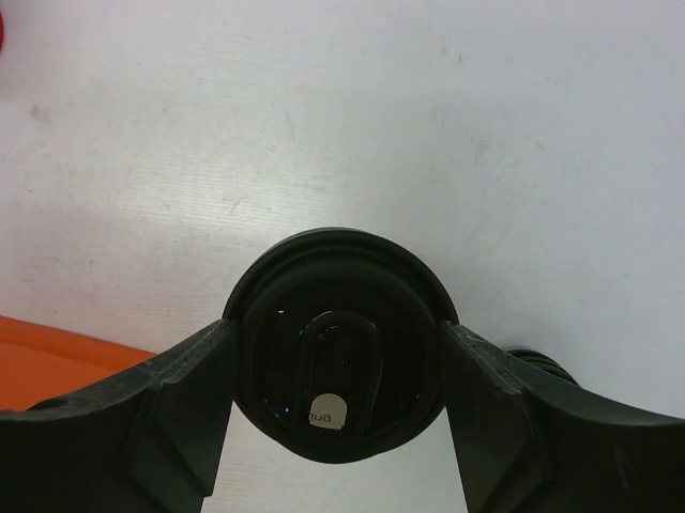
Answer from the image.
Question: Checking: how far is the surface at (593, 383) from the surface at (45, 107), in centimeters? No need to be exact. Spell it out.
Answer: Fifty-five centimetres.

Question: At what distance from the camera does the round black lid @ (337, 283) appear, in centimeters? No need to be exact. Spell it out.
Answer: Fourteen centimetres.

Question: Verify: the surface at (45, 107) has smaller depth from the camera than the surface at (402, 409).
Answer: No.

Question: Work out how far the surface at (195, 341) is from the camera's viewpoint. (in centimeters) No need to be exact. Spell it out.
Answer: Eleven centimetres.

Question: At what distance from the camera does the surface at (644, 151) appear, in centimeters? No need to be exact. Spell it out.
Answer: Thirty-eight centimetres.

Question: What is the distance between the camera and the surface at (593, 383), in centimeters? No need to be exact. Spell it out.
Answer: Thirty-eight centimetres.

Question: checking depth order, the surface at (39, 322) or the surface at (493, 486) nearer the camera?
Answer: The surface at (493, 486).

